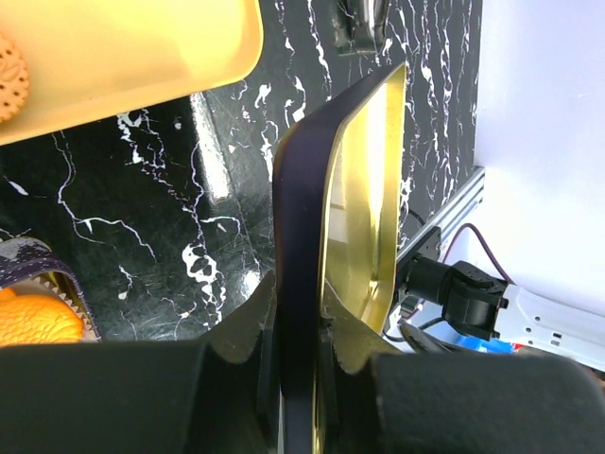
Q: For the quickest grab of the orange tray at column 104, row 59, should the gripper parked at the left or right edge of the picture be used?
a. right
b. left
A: b
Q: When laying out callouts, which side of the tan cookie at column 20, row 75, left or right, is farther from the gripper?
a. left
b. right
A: a
